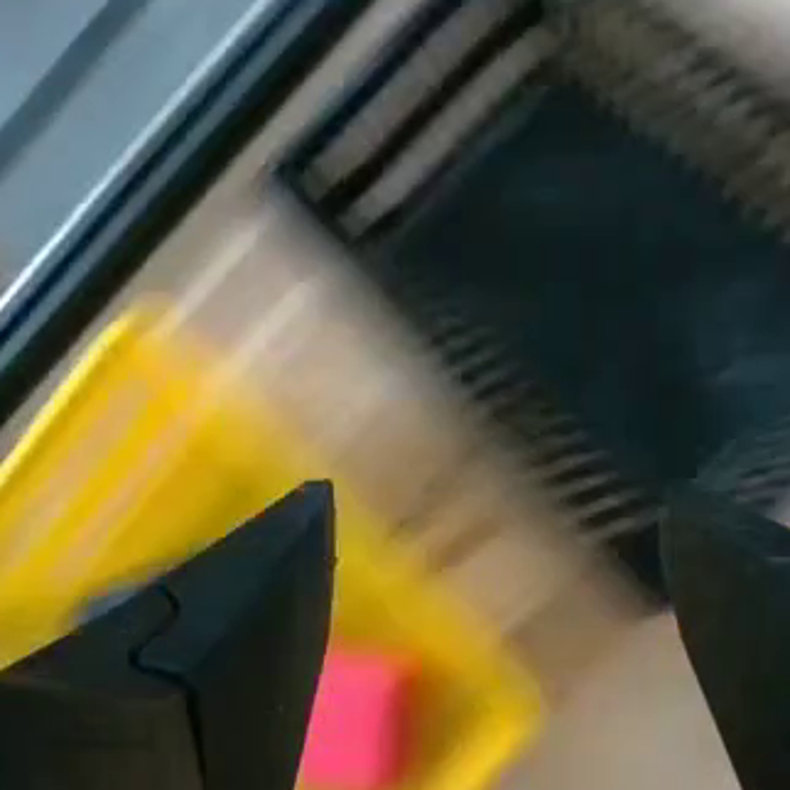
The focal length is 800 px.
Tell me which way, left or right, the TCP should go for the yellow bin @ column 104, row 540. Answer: left
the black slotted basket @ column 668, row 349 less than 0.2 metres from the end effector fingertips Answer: yes
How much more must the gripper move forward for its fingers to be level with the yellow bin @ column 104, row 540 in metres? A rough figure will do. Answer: roughly 0.14 metres
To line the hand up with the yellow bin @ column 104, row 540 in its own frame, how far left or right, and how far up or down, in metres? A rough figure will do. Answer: 0.12 metres left, 0.09 metres down
